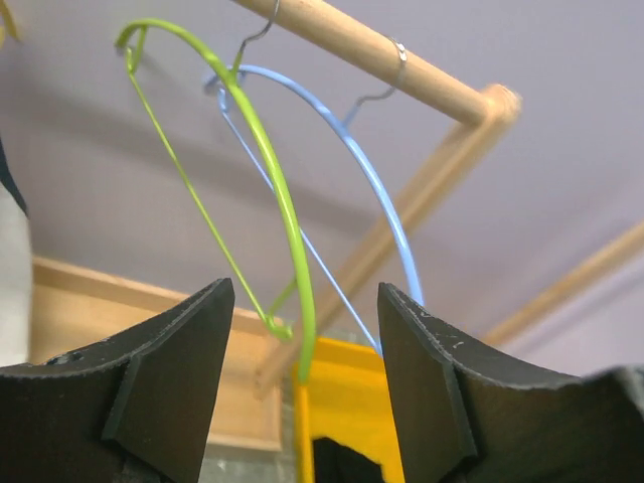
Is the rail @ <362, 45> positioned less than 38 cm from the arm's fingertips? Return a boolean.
True
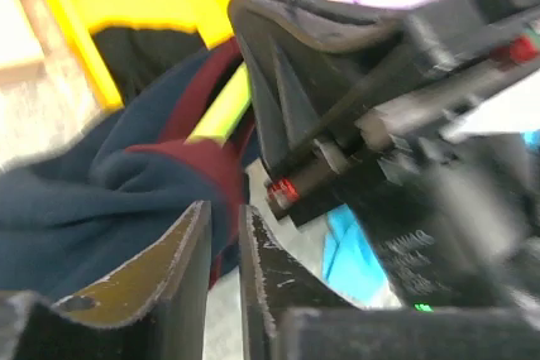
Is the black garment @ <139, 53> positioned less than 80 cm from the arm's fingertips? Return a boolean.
True
